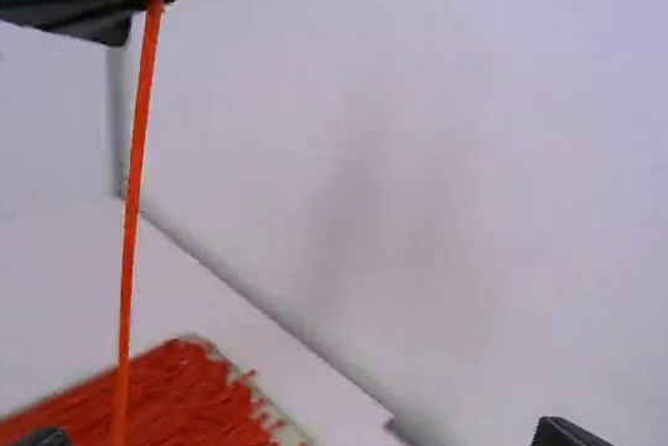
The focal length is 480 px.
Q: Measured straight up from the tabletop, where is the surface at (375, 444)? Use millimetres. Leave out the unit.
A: 0
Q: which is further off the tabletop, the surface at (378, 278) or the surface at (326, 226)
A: surface at (326, 226)
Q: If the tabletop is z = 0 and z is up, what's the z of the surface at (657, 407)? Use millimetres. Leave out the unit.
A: 201
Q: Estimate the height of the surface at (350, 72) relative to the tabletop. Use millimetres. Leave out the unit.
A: 377
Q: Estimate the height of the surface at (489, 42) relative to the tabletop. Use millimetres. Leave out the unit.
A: 445
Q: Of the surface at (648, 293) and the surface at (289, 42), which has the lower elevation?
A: surface at (648, 293)
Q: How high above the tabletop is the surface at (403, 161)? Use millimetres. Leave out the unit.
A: 307
